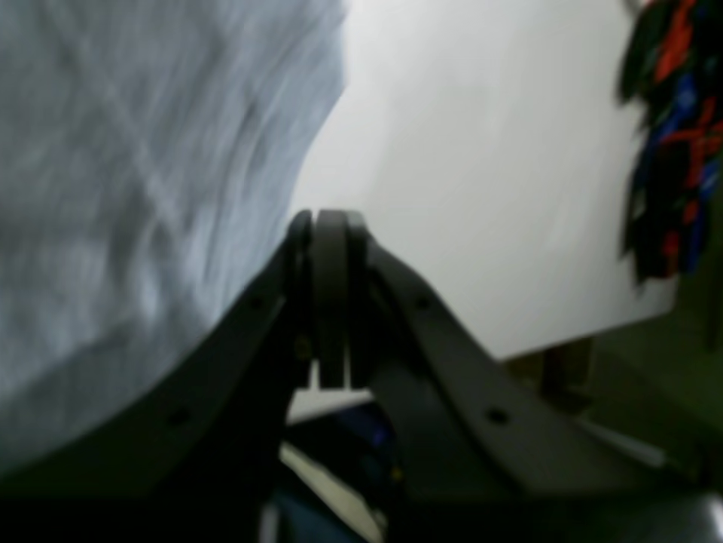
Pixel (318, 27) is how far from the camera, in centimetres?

16.4 centimetres

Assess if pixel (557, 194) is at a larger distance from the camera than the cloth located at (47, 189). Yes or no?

yes

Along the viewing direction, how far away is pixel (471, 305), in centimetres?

28.5 centimetres

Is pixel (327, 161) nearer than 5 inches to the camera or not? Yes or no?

no

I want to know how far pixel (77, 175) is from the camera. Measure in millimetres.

115 millimetres

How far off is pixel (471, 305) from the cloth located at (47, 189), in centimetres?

24.2 centimetres

